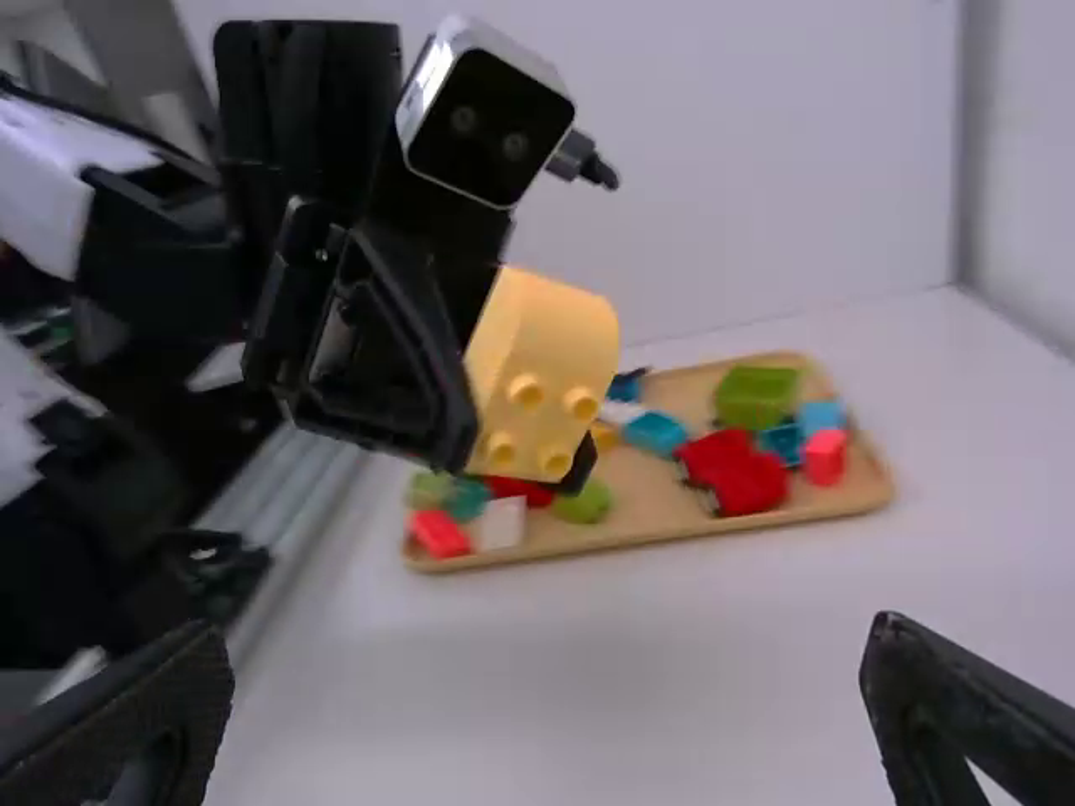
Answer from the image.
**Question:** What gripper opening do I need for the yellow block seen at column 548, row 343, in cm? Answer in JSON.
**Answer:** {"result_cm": 3.5}

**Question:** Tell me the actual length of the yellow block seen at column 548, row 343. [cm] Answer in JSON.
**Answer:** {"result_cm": 4.9}

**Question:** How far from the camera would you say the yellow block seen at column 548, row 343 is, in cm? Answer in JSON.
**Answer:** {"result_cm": 15.6}

